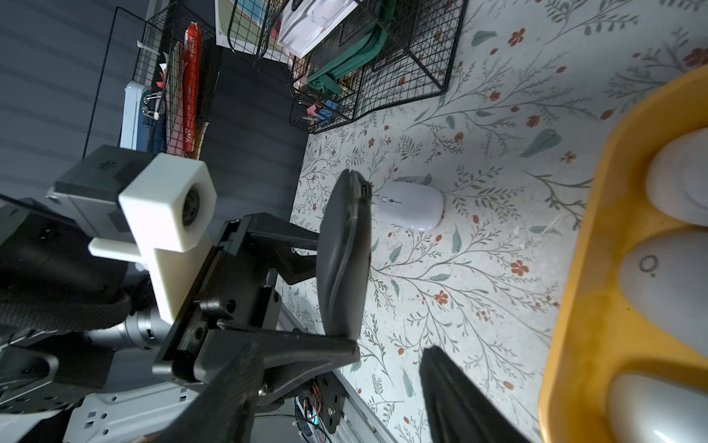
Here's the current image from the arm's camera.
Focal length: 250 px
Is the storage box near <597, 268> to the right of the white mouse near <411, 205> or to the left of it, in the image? right
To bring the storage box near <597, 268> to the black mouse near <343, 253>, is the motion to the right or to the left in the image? left
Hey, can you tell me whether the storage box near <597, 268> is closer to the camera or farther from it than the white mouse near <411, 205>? closer
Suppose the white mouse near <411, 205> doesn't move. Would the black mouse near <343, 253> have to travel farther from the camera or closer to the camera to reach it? farther
